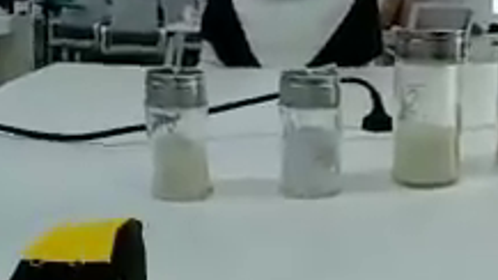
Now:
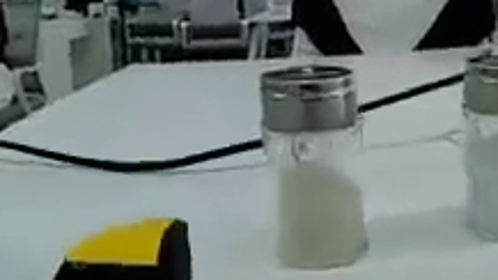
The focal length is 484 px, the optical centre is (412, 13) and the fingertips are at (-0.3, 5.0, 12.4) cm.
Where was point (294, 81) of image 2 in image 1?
[170, 75]
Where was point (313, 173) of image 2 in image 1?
[179, 140]
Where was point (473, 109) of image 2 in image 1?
[286, 105]
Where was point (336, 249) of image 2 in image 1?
[190, 189]
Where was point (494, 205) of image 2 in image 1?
[296, 172]
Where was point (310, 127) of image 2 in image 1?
[177, 108]
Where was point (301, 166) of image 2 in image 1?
[172, 135]
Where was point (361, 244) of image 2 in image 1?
[208, 188]
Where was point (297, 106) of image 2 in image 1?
[170, 93]
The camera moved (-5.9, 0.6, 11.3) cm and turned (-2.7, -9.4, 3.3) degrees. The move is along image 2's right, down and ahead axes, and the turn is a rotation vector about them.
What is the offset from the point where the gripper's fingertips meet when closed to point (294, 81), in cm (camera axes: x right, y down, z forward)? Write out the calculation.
Same point in image 1: (170, 75)
Lens distortion: too large to triangulate
Depth by eye ≈ 20.4 cm
Right of the camera = (x - centre x) × depth / focal length = (294 - 412) × 20.4 / 484 = -5.0 cm
Down from the camera = (y - centre y) × depth / focal length = (81 - 13) × 20.4 / 484 = 2.9 cm
From the fingertips = (right, down, depth) - fingertips = (-5.0, 2.9, 20.4) - (-0.3, 5.0, 12.4) = (-4.7, -2.1, 8.0) cm
Would closing now pinch that exact spot? no
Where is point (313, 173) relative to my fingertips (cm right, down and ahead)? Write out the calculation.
Same point in image 1: (179, 140)
Lens distortion: too large to triangulate
Depth by eye ≈ 19.6 cm
Right of the camera ≈ -4.2 cm
Down from the camera ≈ 6.8 cm
From the fingertips = (right, down, depth) - fingertips = (-4.2, 6.8, 19.6) - (-0.3, 5.0, 12.4) = (-3.9, 1.8, 7.2) cm
Would closing now pinch that exact spot? no
